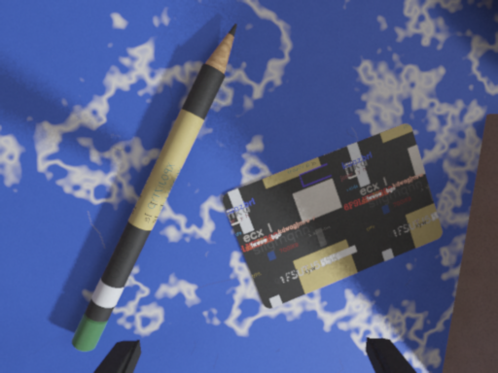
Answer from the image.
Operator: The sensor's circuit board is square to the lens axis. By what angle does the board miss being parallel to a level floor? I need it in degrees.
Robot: 9
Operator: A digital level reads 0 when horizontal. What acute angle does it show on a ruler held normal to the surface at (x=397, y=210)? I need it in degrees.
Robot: 90
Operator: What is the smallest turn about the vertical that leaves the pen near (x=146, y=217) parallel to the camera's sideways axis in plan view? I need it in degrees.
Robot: 64
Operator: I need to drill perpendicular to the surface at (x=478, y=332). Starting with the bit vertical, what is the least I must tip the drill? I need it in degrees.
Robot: 64
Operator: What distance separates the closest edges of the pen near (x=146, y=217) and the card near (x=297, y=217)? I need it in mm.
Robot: 20
